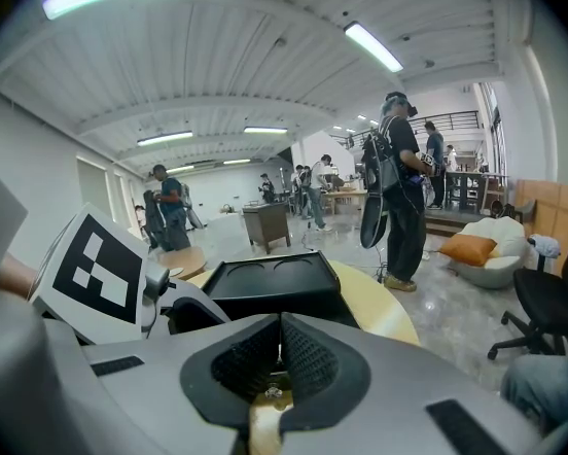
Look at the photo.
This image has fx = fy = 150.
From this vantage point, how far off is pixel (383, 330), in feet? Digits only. 0.7
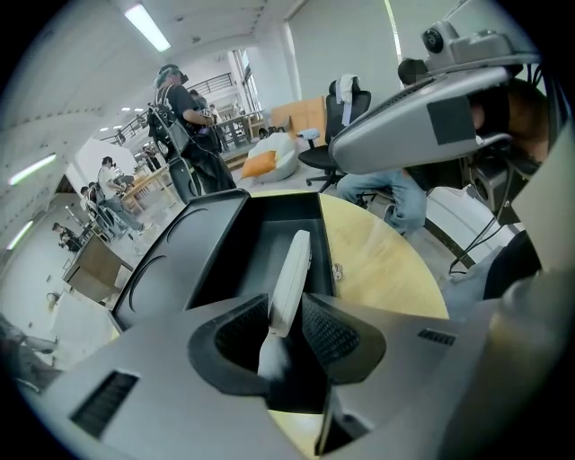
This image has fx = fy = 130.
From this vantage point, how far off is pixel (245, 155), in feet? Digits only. 10.4
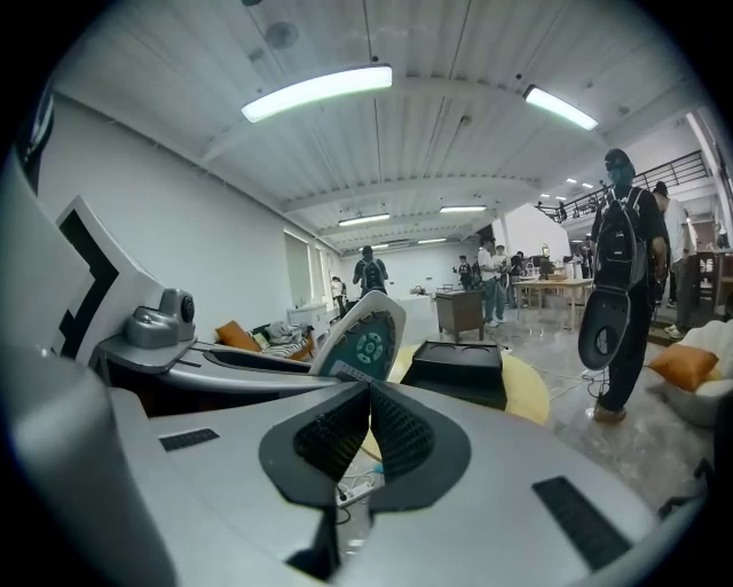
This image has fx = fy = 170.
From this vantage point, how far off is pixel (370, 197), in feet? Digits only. 11.2
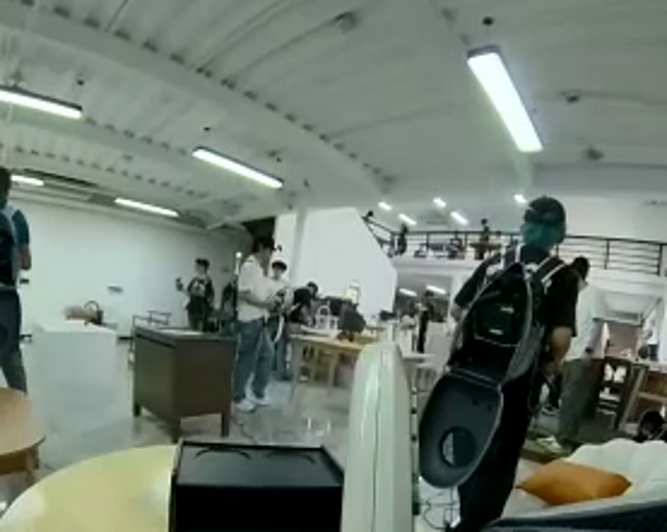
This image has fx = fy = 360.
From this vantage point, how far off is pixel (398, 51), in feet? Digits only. 8.8
